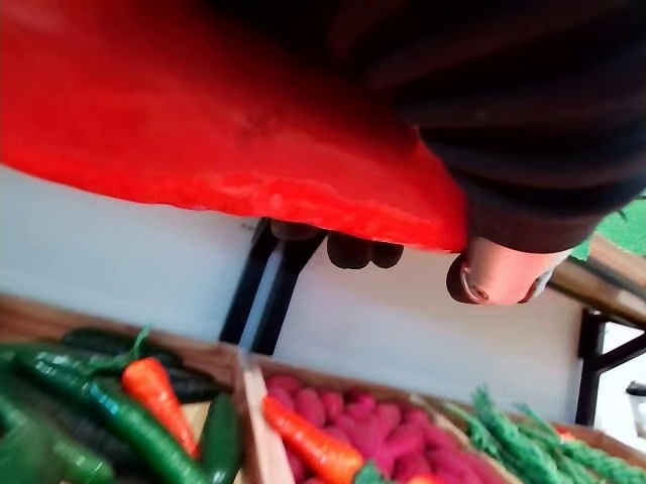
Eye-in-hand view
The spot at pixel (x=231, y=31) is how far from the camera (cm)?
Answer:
8.4
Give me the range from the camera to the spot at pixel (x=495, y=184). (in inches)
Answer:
3.5
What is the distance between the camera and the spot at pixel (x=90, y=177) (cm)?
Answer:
5.4
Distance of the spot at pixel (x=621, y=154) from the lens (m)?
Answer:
0.065
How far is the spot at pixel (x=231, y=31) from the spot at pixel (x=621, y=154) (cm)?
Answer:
10.0
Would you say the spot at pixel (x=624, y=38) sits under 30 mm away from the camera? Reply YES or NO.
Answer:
NO
